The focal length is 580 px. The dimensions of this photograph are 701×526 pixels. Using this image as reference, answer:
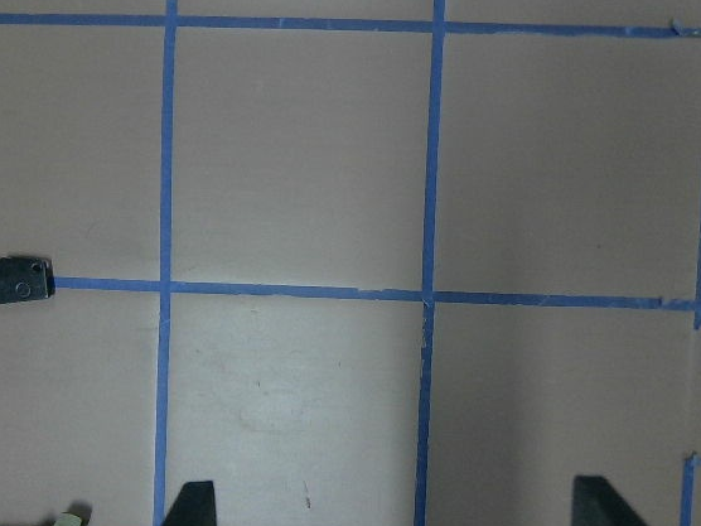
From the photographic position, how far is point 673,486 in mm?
525

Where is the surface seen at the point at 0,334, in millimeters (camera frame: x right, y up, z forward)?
(-325, -67, 538)

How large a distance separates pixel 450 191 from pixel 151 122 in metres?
0.278

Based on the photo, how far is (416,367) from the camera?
0.529 m

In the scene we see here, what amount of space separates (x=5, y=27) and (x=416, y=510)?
1.905 ft

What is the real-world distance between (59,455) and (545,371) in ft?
1.493

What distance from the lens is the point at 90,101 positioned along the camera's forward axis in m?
0.533

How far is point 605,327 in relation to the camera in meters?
0.524

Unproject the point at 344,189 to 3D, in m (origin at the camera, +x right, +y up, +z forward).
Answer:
(-0.005, 0.066, 0.529)

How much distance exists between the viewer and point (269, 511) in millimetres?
534

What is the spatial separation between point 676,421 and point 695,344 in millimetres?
72

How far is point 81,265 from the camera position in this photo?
53.5cm

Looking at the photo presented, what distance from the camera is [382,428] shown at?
0.531m

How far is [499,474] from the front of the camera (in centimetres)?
52.9

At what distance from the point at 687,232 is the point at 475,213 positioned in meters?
0.189

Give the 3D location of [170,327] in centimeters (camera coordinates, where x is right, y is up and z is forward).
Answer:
(-16.5, -5.9, 53.4)

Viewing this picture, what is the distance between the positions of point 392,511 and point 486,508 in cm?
8.5

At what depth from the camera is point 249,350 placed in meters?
0.533
